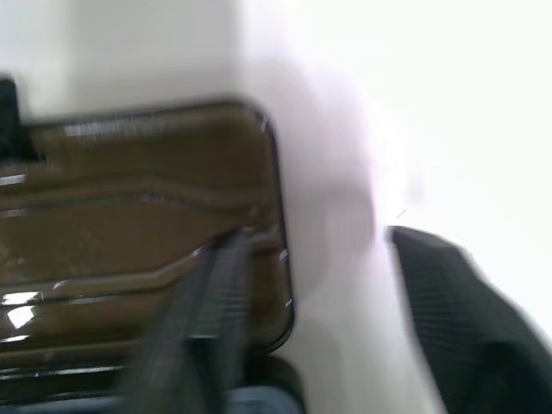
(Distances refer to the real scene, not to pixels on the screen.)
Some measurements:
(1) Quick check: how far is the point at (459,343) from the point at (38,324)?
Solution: About 0.120m
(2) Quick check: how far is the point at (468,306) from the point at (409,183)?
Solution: About 0.052m
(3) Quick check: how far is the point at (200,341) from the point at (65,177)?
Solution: About 0.074m
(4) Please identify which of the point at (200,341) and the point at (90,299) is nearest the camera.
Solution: The point at (200,341)
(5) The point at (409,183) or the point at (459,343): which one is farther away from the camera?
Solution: The point at (409,183)
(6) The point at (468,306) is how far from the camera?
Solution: About 0.066m
